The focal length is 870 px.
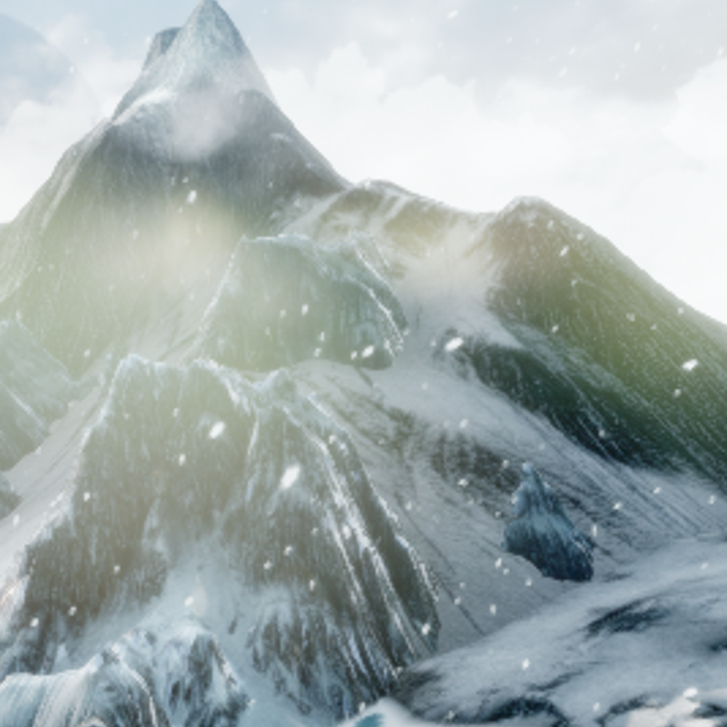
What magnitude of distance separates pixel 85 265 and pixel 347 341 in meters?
19.0

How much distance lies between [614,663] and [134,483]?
27.8 feet

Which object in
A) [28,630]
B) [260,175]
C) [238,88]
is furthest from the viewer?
[238,88]

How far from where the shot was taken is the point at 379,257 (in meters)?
29.6

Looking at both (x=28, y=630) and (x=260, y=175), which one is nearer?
(x=28, y=630)

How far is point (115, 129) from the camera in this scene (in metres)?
43.9

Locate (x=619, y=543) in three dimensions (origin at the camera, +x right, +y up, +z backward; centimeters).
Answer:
(475, -327, -1737)

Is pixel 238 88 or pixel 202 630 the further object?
pixel 238 88

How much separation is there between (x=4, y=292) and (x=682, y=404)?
2872cm

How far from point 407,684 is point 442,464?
6.98m

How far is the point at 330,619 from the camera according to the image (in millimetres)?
13274

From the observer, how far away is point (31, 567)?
14140 mm

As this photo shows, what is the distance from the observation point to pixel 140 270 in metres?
37.8

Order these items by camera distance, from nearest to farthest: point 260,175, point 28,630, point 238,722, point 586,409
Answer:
point 238,722
point 28,630
point 586,409
point 260,175

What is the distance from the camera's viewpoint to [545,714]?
10262 millimetres

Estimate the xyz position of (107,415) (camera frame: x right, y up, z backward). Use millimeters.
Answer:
(-4916, -910, -16521)

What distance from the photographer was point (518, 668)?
11860 mm

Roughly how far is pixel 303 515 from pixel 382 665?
2.57 metres

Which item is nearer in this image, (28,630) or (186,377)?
(28,630)

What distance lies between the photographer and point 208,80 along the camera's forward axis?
48088mm

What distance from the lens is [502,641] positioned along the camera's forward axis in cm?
1402

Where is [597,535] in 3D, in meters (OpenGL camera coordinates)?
(4.39, -3.15, -17.53)

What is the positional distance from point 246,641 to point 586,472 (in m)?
9.37
